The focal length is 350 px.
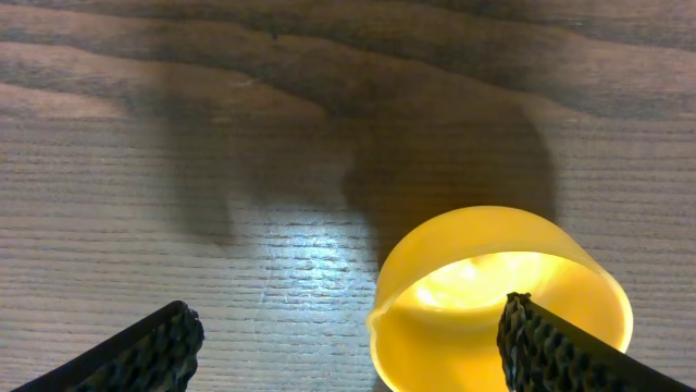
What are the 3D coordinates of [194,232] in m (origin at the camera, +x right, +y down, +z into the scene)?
(-0.052, 0.012, 0.117)

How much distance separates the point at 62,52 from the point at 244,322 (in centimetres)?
10.1

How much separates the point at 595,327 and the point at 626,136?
0.06 meters

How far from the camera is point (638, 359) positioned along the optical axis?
0.429 feet

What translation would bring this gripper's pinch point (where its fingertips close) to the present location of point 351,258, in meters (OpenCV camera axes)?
(0.001, -0.013, 0.024)

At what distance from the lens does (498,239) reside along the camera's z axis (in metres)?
0.08

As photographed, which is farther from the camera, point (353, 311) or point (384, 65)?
point (353, 311)

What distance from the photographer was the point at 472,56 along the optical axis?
0.323ft

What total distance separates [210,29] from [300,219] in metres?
0.06

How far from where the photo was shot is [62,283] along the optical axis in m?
0.12

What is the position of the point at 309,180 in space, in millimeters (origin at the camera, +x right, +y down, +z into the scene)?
(-13, -5, 111)

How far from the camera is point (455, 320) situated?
122 millimetres

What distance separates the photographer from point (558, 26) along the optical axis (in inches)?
3.76

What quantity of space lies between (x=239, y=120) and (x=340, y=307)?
0.07 m

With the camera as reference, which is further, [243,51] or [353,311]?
[353,311]

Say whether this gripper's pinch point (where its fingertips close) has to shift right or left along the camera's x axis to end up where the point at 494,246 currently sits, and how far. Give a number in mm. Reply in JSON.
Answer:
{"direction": "right", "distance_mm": 33}

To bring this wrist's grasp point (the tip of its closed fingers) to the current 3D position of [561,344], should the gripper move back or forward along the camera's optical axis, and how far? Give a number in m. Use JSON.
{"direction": "back", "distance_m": 0.025}

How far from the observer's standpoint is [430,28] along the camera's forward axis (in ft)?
0.32

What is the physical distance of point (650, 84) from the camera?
100 mm

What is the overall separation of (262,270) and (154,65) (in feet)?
0.23

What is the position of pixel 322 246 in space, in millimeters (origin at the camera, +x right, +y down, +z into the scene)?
(-10, 17, 118)

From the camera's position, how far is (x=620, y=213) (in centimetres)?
11.3

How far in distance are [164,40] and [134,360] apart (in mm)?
82

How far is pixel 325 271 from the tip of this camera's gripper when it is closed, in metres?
0.03
